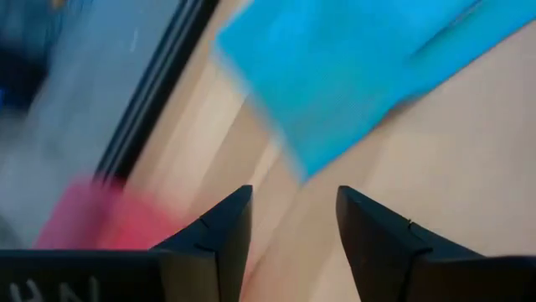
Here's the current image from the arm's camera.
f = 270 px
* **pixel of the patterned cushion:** not found
